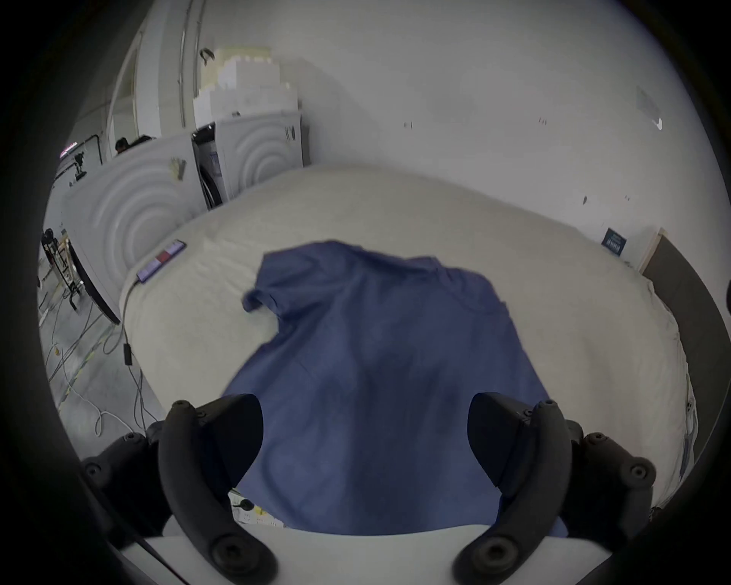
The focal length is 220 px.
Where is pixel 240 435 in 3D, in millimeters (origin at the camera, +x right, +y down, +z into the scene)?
(-52, 58, 66)

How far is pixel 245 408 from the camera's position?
76 millimetres

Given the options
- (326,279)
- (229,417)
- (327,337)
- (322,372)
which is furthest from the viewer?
(326,279)

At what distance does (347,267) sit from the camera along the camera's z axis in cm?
36.5

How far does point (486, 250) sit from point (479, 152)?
2.394 feet

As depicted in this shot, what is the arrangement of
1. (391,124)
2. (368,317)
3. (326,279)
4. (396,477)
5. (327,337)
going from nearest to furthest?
1. (396,477)
2. (327,337)
3. (368,317)
4. (326,279)
5. (391,124)

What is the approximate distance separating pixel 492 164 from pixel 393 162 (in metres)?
0.522

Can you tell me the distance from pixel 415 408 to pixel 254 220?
0.573 metres

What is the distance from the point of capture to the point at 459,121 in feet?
2.454

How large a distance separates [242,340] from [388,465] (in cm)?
24.0

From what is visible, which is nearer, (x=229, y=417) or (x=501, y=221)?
(x=229, y=417)

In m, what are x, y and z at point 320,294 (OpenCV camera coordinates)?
(-0.069, 0.001, 0.316)

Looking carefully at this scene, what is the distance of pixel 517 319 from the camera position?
30.4 cm

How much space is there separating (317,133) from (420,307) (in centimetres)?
132.0

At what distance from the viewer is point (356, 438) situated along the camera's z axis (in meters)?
0.183

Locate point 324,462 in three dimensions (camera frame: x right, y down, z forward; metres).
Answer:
(-0.040, 0.162, 0.163)

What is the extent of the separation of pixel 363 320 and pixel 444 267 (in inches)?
7.47

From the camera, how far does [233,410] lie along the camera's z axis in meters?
0.068

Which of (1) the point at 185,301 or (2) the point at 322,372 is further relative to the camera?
(1) the point at 185,301

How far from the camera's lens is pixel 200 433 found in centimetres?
4.4

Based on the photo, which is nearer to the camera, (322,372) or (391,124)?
(322,372)

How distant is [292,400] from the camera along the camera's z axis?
20.8cm

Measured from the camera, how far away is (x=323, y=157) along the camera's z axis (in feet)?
3.853
